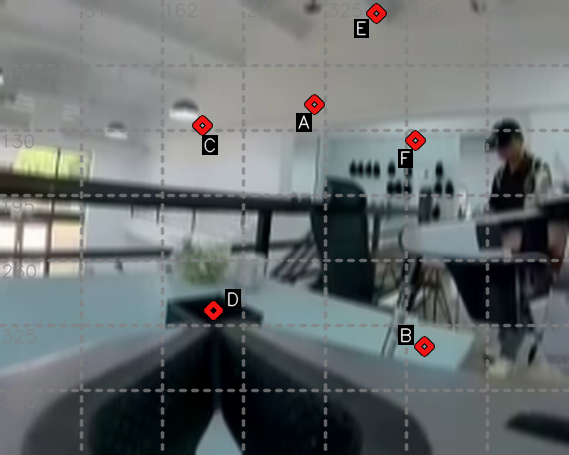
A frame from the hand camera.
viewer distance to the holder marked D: 0.48 m
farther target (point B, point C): point C
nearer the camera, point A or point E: point E
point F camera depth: 6.11 m
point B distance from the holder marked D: 0.49 m
